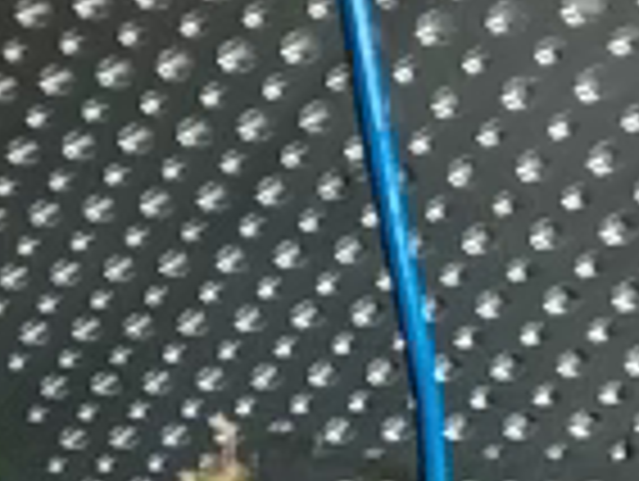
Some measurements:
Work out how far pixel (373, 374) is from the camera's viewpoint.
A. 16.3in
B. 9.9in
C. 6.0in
A
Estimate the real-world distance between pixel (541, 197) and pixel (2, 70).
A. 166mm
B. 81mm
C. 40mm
A
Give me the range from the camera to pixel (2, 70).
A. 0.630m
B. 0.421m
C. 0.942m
B
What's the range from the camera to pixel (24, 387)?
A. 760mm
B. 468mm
B
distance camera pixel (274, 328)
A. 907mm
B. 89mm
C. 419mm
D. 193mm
C
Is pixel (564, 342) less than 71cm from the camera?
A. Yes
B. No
A
